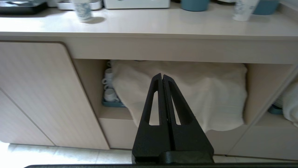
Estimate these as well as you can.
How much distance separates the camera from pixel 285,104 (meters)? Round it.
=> 0.76m
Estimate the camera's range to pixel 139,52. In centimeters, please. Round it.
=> 53cm
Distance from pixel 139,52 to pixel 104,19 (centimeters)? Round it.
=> 20cm
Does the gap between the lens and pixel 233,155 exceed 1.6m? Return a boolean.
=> false
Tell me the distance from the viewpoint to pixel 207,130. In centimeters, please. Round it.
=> 80cm
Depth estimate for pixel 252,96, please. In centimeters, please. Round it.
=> 76cm
